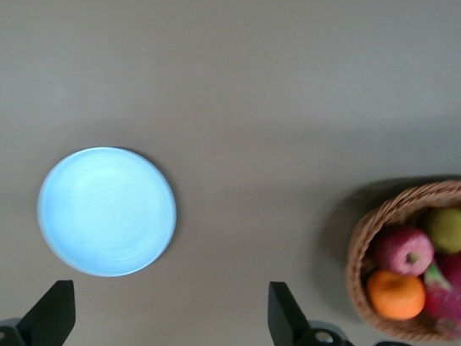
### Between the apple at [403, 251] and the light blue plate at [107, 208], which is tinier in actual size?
The apple

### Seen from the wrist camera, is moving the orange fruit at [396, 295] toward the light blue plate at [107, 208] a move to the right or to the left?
Left

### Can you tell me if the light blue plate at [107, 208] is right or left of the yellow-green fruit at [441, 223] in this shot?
Left

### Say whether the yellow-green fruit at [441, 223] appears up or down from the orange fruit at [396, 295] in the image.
Up

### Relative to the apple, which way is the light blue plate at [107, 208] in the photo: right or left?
Left

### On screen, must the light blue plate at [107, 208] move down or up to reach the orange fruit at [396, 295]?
Down

